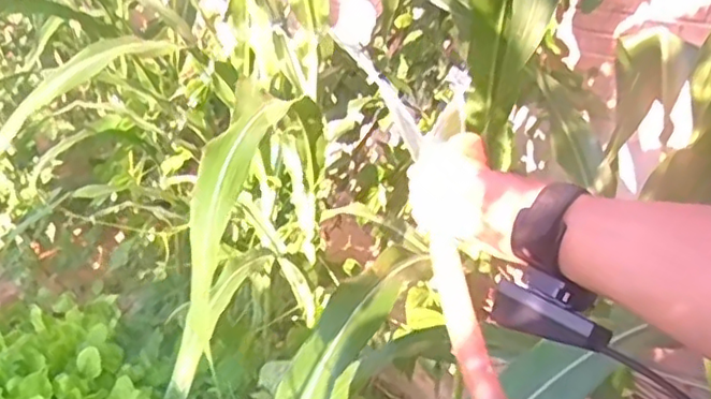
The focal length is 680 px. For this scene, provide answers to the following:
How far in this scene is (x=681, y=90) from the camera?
0.942 metres

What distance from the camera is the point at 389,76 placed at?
213.4 centimetres

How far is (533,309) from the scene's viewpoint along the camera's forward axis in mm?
427

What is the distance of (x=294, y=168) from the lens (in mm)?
1737

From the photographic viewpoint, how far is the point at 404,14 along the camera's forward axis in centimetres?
214.0

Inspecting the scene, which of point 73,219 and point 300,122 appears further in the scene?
point 73,219

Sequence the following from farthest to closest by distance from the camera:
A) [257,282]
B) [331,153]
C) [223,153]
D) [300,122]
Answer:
[331,153]
[257,282]
[300,122]
[223,153]

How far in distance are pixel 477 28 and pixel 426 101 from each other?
103.8cm

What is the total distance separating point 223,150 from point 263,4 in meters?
0.732

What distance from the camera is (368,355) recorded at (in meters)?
2.013

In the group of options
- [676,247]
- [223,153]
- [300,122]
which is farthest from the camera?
[300,122]

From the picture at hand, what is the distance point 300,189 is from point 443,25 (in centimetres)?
74.0

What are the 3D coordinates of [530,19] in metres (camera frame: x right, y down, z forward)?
(0.136, -0.140, 0.533)

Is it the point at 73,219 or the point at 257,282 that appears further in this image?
the point at 73,219

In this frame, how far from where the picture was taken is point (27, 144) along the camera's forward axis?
2543mm

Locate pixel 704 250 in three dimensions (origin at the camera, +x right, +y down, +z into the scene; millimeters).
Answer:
(167, 24, 329)

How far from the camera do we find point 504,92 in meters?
1.158

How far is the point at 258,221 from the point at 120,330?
76.9cm

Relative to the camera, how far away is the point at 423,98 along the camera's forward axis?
6.948ft

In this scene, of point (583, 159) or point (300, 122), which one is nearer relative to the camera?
point (583, 159)

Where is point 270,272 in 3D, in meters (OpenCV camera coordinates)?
(-0.255, 0.220, 2.045)

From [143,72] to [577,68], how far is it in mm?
1430

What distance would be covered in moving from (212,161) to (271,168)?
2.447 ft
